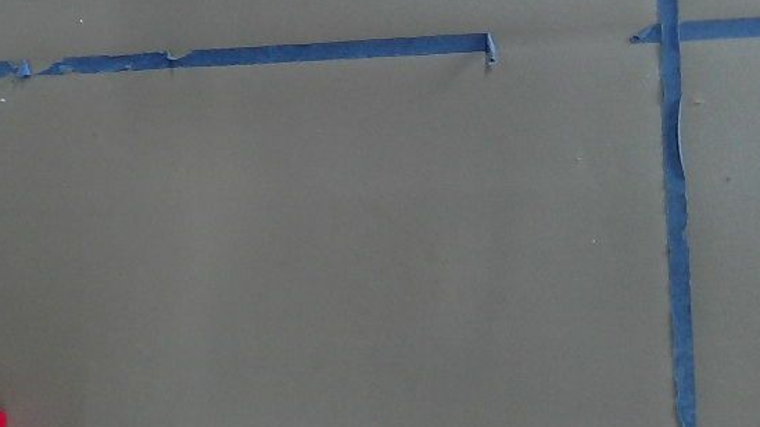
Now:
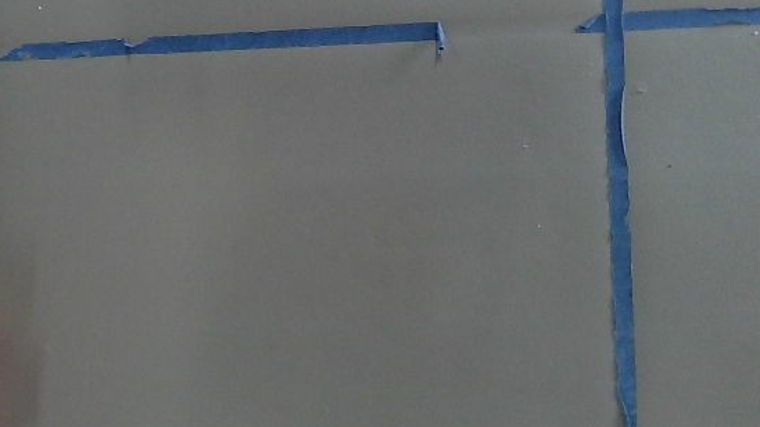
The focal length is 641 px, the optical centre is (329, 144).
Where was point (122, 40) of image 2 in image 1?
[165, 54]
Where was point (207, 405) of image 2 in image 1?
[255, 422]
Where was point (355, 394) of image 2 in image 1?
[406, 412]
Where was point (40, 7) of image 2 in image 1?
[82, 20]
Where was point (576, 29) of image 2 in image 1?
[630, 39]
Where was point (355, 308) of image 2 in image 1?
[405, 324]
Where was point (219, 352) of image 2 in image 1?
[267, 369]
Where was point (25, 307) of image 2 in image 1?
[70, 323]
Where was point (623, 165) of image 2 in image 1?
[680, 178]
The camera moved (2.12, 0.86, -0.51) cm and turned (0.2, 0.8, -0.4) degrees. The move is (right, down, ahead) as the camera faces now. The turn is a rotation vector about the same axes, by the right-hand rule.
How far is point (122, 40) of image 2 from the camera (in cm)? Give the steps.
Same point in image 1: (165, 54)
Lens distortion: small
With the camera's turn undone = (165, 54) rotated by (-0.2, -0.8, 0.4) degrees = (156, 55)
Shift in x = 156 - 122 = 34 px
Pixels from centre = 156 - 329 = -173 px
Depth = (focal length * move right - pixels from centre * move ahead) / shift = (641 * 2.12 - (-173) * (-0.51)) / 34 = (1358.92 - 88.23) / 34 = 1270.69 / 34 = 37.4 cm
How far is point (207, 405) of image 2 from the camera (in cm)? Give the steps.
Same point in image 1: (255, 422)
Lens distortion: small
With the camera's turn undone = (255, 422) rotated by (-0.2, -0.8, 0.4) degrees = (244, 425)
Shift in x = 244 - 207 = 37 px
Pixels from centre = 244 - 329 = -85 px
Depth = (focal length * move right - pixels from centre * move ahead) / shift = (641 * 2.12 - (-85) * (-0.51)) / 37 = (1358.92 - 43.35) / 37 = 1315.57 / 37 = 35.6 cm
